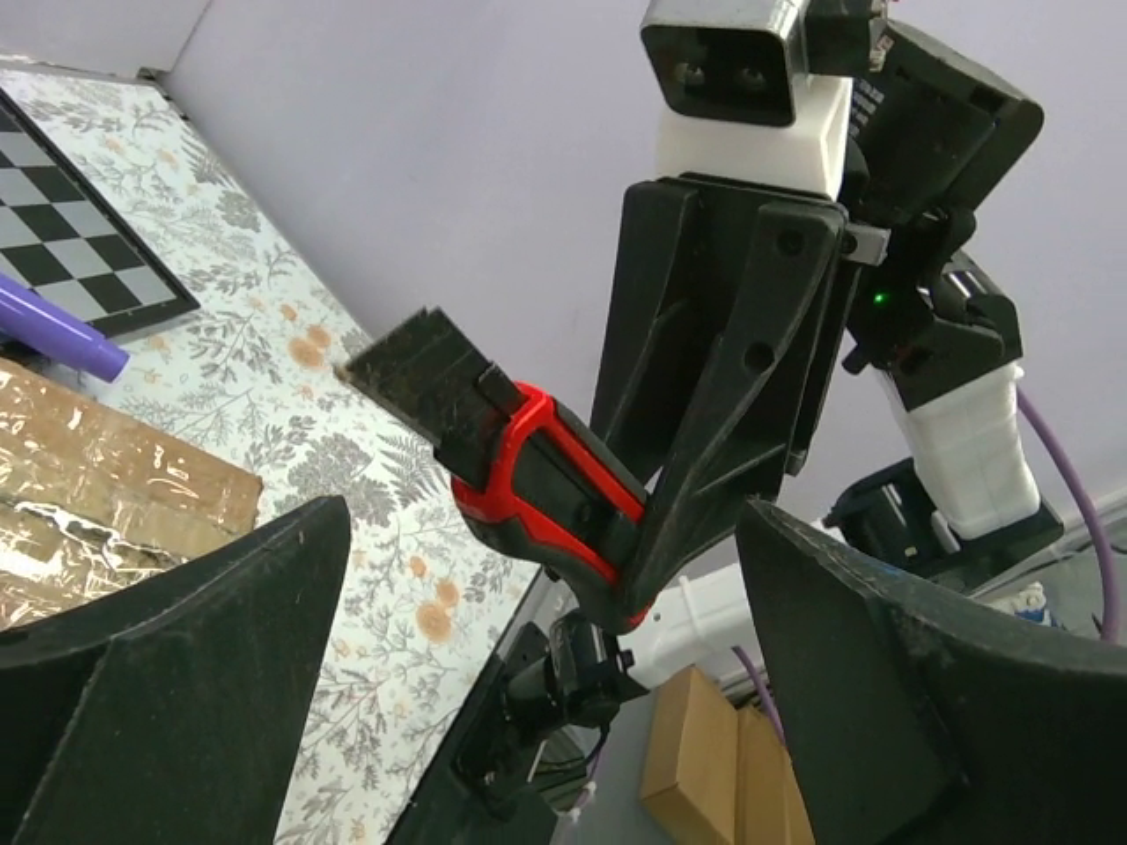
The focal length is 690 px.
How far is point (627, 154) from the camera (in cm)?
71.4
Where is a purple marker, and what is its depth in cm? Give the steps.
Pixel: (32, 321)
Edges: (42, 352), (66, 313)
Apparent span = sqrt((66 - 42)**2 + (352 - 313)**2) = 46 px
Actual span ~ 3.0 cm
Distance from the camera = focal length * actual span / apparent span = 690 * 3.0 / 46 = 45.0 cm
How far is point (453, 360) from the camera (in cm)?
11.2
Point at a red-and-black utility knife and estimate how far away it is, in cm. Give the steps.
Pixel: (541, 492)
Edges: (465, 520), (571, 414)
Apparent span = sqrt((571 - 465)**2 + (520 - 414)**2) = 150 px
Actual span ~ 3.0 cm
Distance from the camera = focal length * actual span / apparent span = 690 * 3.0 / 150 = 13.8 cm
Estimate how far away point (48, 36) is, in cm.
67.2
